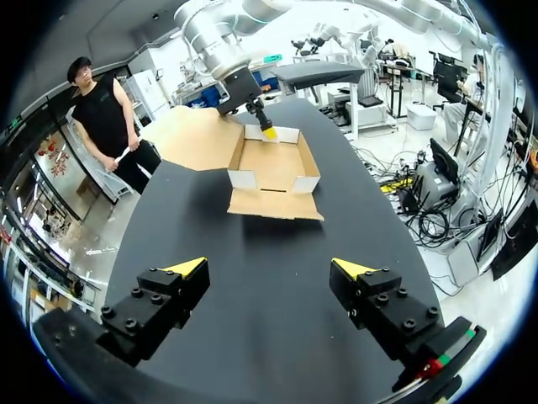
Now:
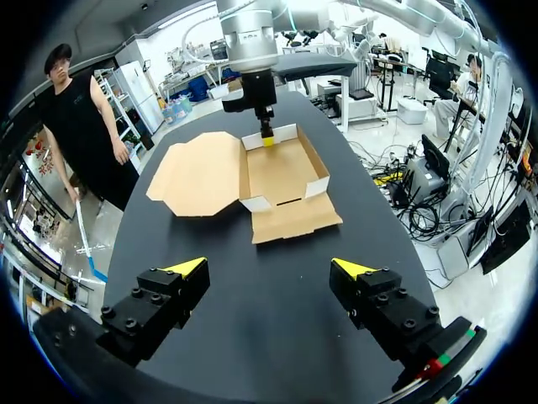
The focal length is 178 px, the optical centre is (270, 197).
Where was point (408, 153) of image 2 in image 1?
[418, 159]
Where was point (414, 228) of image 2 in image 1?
[423, 234]
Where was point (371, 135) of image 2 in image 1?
[382, 142]
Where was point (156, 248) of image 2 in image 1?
[160, 246]
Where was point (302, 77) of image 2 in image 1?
[310, 84]
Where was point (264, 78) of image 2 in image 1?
moved
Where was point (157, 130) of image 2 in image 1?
hidden
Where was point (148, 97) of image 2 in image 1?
[161, 105]
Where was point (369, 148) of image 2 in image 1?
[379, 155]
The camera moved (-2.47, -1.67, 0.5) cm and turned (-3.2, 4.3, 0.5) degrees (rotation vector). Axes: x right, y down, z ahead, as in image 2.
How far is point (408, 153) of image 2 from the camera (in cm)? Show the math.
In image 1: (418, 159)
Lens distortion: too large to triangulate
Estimated depth ≈ 124.6 cm
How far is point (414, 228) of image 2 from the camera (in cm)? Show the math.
In image 1: (423, 234)
Lens distortion: too large to triangulate
Estimated depth ≈ 78.0 cm
